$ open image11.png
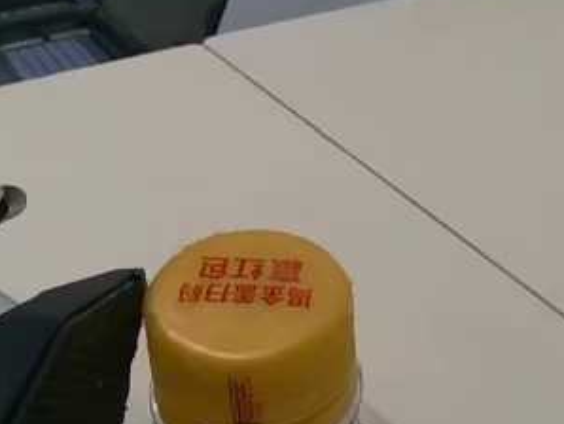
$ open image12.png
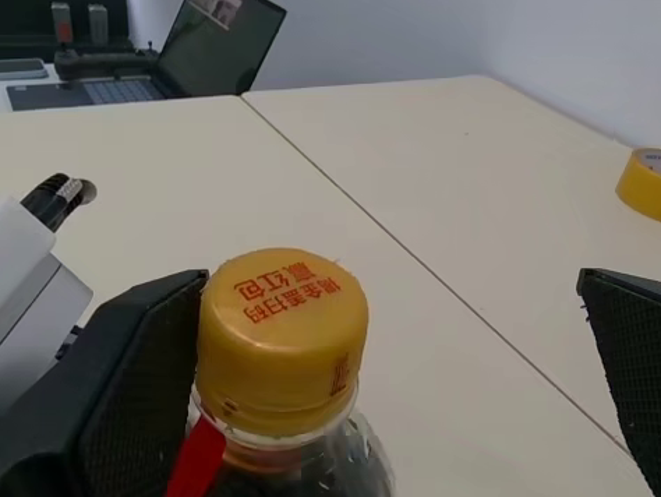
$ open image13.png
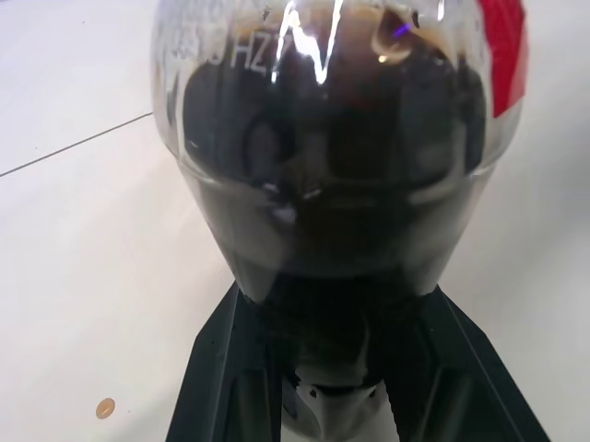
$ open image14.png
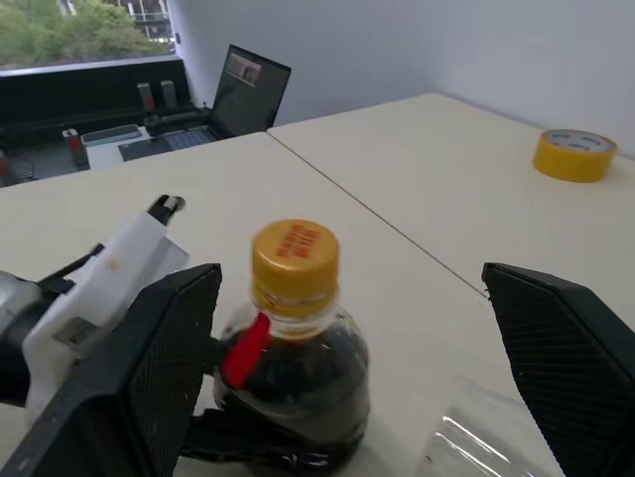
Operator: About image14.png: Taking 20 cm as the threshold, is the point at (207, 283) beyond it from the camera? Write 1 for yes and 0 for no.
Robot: 0
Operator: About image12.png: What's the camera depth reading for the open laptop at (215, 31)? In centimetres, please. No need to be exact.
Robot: It's roughly 92 cm from the lens.
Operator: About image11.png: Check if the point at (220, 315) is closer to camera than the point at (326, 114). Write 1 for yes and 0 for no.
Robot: 1
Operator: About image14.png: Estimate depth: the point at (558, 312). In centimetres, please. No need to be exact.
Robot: 7 cm.
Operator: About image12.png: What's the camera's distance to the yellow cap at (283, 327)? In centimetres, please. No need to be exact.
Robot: The depth is 8 cm.
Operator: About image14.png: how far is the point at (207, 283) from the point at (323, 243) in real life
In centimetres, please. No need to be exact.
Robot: I'd say 5 cm.
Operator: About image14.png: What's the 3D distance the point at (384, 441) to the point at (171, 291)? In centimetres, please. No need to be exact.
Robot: About 21 cm.
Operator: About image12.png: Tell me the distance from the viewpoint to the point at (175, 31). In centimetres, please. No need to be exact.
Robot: Maybe 98 cm.
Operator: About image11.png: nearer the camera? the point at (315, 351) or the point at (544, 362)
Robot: Going with the point at (315, 351).
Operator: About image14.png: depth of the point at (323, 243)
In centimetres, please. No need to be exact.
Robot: About 13 cm from the camera.
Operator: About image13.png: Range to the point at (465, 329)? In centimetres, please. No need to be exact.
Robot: Estimated at 7 cm.
